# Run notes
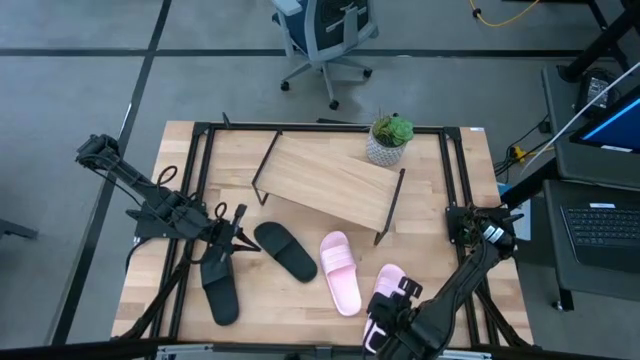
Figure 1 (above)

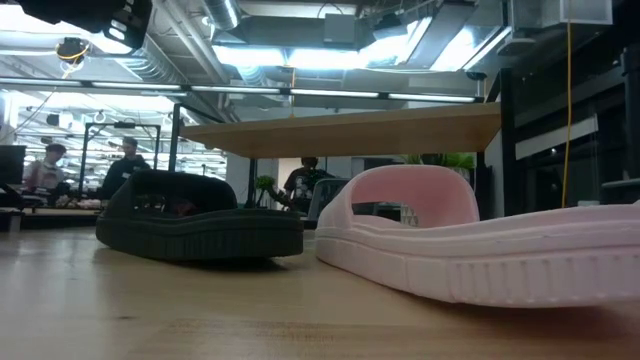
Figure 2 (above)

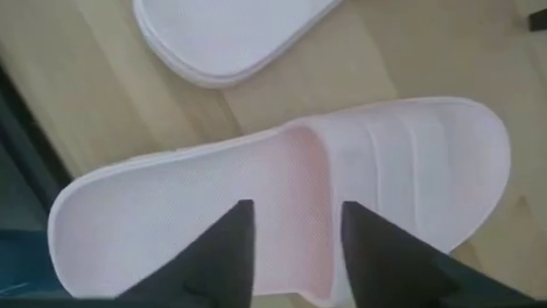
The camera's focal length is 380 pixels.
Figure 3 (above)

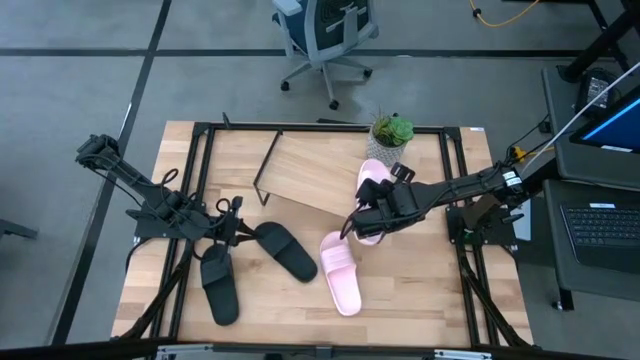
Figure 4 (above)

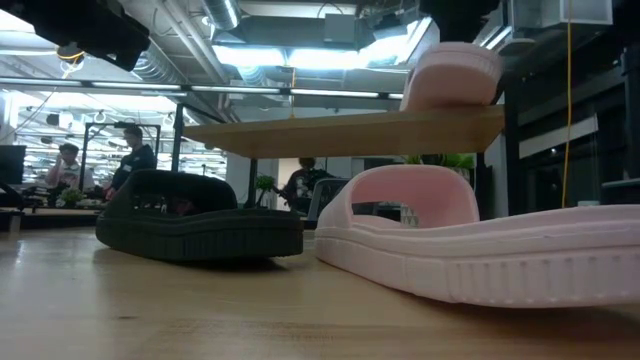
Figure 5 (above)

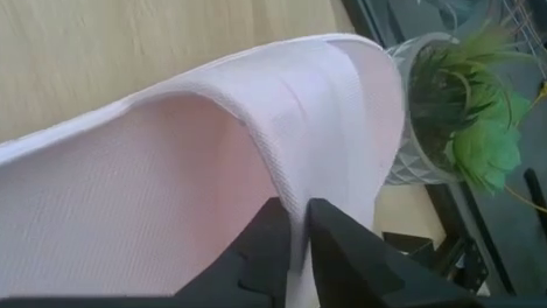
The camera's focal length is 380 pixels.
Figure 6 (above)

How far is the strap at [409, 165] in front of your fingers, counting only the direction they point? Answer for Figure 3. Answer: 7.3 cm
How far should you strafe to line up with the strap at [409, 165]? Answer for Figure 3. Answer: 5.7 cm right
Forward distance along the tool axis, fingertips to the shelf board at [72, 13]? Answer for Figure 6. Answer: 6.2 cm
